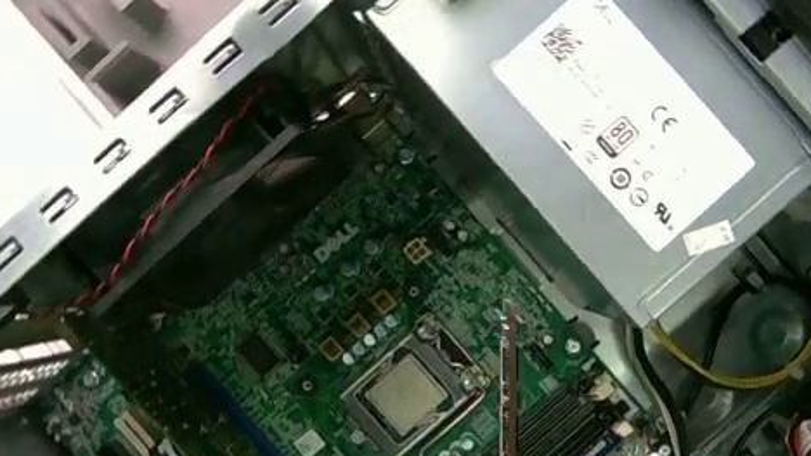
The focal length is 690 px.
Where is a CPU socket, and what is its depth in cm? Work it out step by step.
Pixel: (427, 382)
Endpoints: (365, 434), (463, 350)
Apparent size = √((463 − 365)² + (434 − 350)²) = 129 px
Physical size ≈ 6.6 cm
Depth = focal length × physical size / apparent size = 690 × 6.6 / 129 = 35.3 cm
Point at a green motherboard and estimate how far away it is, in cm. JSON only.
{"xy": [342, 363], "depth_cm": 35.9}
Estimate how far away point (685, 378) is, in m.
0.367
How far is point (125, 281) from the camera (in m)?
0.216
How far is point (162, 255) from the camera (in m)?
0.216
